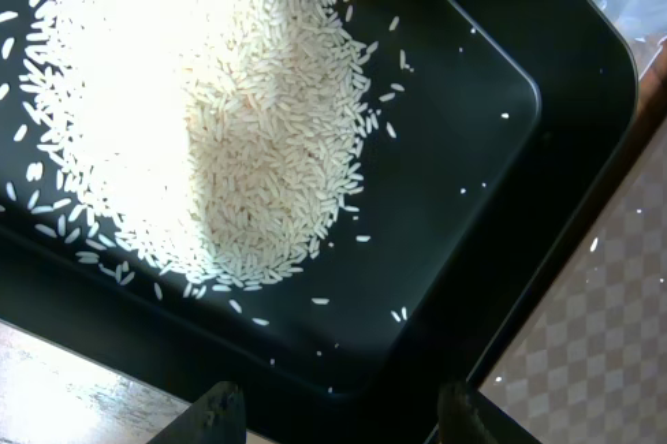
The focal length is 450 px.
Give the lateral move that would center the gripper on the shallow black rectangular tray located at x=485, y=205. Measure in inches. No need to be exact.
Right: 3 inches

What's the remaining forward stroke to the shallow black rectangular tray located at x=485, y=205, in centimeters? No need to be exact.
About 12 centimeters

